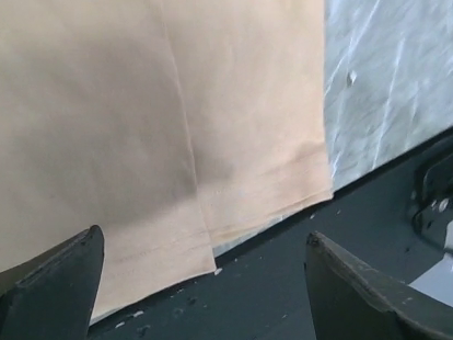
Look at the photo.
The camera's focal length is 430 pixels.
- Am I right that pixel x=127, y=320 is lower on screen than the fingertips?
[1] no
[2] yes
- 2
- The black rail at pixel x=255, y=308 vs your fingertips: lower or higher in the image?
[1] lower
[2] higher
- 1
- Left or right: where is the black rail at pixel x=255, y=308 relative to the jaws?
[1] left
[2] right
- 2
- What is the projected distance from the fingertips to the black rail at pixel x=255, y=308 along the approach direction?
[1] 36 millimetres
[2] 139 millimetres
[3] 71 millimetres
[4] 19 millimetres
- 1
